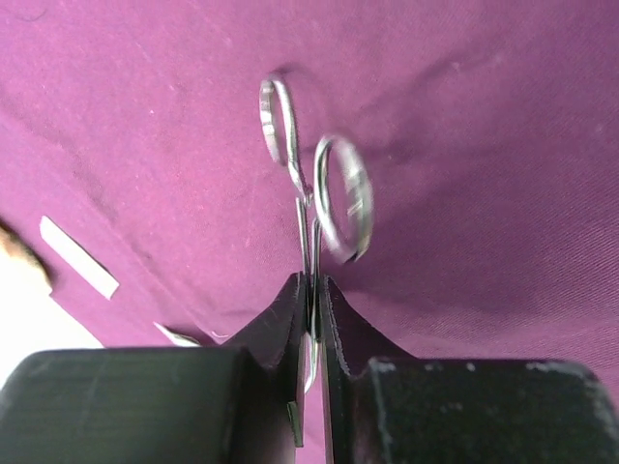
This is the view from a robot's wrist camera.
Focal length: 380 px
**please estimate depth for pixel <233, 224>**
16.2 cm.

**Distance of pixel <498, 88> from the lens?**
8.1 cm.

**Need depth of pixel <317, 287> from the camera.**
13.9 cm.

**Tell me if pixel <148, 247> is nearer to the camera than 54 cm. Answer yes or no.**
Yes.

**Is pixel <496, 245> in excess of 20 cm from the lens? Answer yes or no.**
No.

